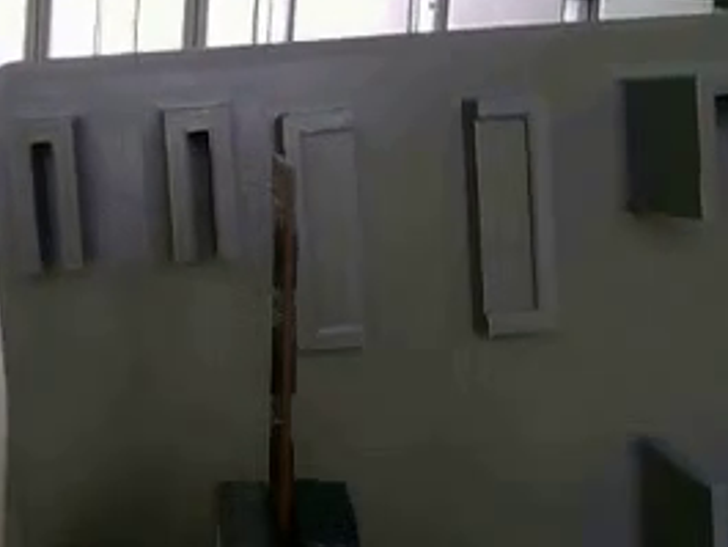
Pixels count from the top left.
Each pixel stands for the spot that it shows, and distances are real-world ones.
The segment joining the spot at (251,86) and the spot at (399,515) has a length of 11.6 centimeters.
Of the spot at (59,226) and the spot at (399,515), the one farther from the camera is the spot at (399,515).
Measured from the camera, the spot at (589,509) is 29.9 centimeters away.
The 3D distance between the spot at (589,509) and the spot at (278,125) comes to 12.9 centimeters.
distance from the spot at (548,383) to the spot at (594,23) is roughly 9.2 centimeters
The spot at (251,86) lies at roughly 26.4 centimeters from the camera.
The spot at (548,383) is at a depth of 29.2 centimeters.
